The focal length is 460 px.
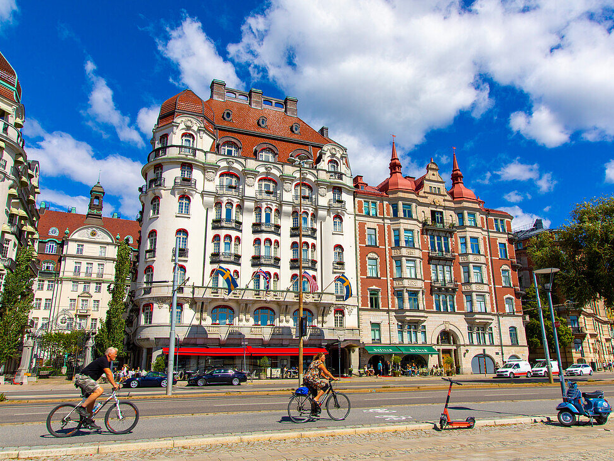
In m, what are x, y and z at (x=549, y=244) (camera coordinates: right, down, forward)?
(21.50, 1.22, 39.95)

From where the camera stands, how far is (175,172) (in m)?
49.2

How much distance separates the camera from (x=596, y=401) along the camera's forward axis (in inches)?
477

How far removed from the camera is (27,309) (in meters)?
43.1

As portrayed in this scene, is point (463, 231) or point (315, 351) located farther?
point (463, 231)

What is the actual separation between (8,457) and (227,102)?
5664 centimetres

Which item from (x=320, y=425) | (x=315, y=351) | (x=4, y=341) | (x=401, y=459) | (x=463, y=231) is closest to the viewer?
(x=401, y=459)

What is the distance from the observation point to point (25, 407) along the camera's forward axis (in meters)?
16.9

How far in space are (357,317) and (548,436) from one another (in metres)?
41.6

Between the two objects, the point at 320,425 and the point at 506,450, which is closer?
the point at 506,450

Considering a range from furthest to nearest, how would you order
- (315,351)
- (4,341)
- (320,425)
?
(315,351), (4,341), (320,425)

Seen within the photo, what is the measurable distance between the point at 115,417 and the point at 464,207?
56.3 metres

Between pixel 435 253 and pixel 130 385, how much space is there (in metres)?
37.5

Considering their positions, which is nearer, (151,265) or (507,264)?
(151,265)

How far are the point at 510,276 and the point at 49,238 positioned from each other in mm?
72985

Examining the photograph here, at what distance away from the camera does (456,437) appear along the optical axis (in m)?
10.3

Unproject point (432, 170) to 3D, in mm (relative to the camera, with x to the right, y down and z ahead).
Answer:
(16963, -8098, 61604)

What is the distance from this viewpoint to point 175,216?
48.2 m

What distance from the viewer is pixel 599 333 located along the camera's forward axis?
74892mm

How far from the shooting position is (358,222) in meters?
56.2

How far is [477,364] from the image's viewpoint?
54.9 meters

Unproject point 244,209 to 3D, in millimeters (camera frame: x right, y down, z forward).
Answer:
(-6874, -2374, 51063)

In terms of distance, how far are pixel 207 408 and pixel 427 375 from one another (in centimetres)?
3961
